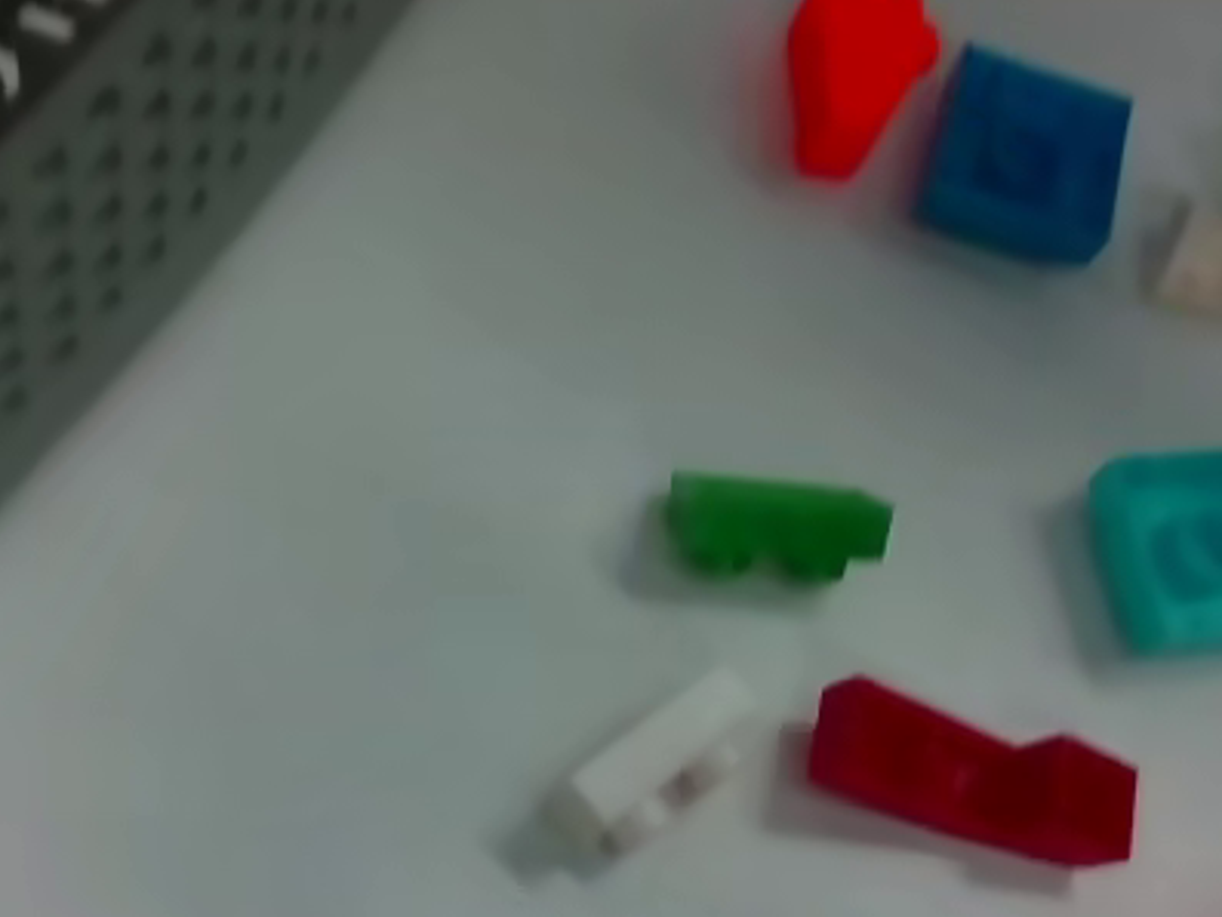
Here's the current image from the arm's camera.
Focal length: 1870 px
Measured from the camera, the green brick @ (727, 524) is 29 cm away.
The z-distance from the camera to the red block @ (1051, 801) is 28 cm.
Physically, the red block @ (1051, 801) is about 5 cm in length.
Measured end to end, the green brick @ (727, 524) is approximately 3 cm.
